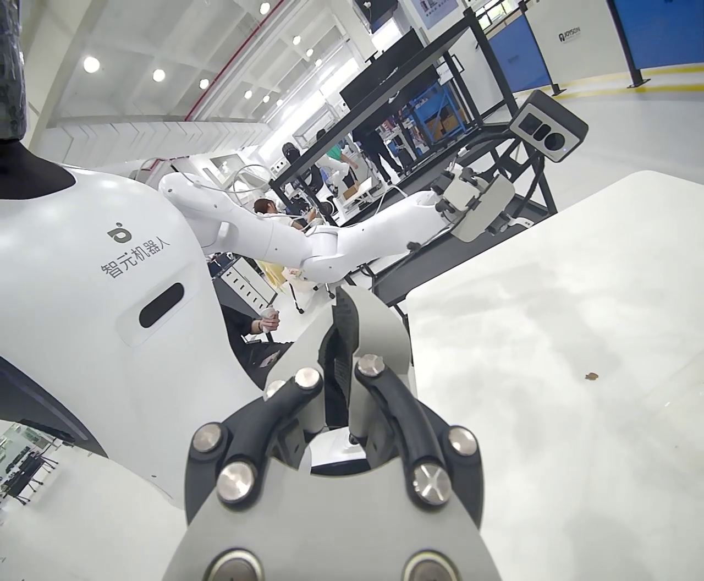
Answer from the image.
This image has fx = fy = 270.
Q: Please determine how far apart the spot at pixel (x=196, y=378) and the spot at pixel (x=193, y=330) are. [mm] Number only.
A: 62
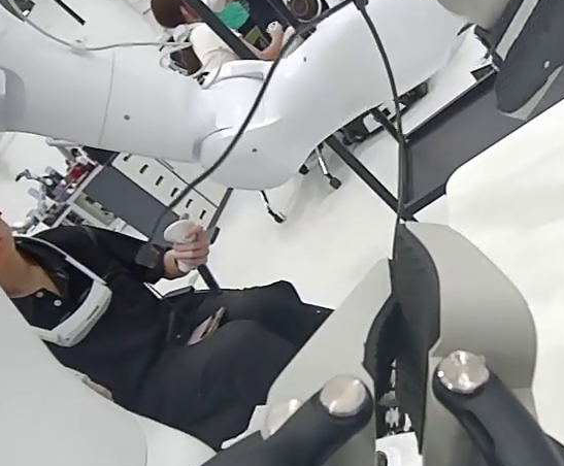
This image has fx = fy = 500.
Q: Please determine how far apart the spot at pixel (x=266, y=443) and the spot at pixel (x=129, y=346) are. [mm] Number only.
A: 1081
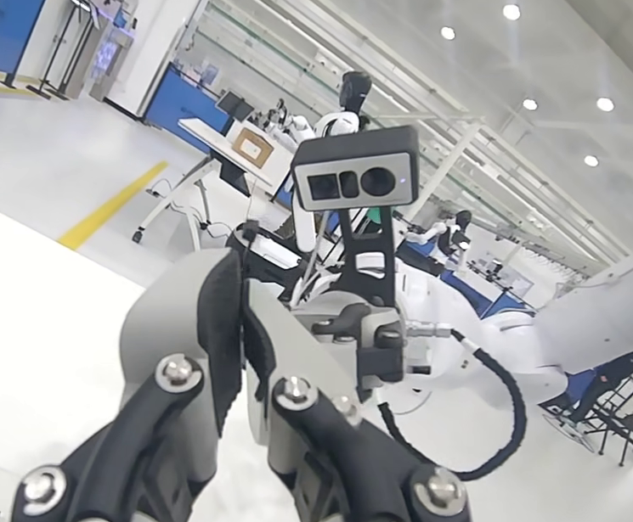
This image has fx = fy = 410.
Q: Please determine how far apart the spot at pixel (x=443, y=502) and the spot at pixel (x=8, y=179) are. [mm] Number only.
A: 2666
